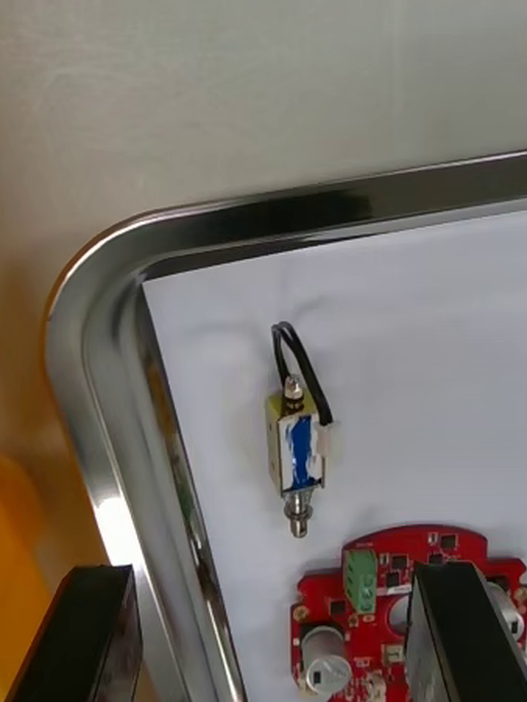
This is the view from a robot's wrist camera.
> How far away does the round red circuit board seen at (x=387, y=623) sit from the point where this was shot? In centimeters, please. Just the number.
23.6
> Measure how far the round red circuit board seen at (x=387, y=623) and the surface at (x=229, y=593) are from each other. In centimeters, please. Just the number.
6.0
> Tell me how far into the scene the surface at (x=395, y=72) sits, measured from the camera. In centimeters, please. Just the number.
16.0
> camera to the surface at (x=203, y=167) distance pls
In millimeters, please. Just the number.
168
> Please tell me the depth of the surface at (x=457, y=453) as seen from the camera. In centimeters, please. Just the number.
21.3
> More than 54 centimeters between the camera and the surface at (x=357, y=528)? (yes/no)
no
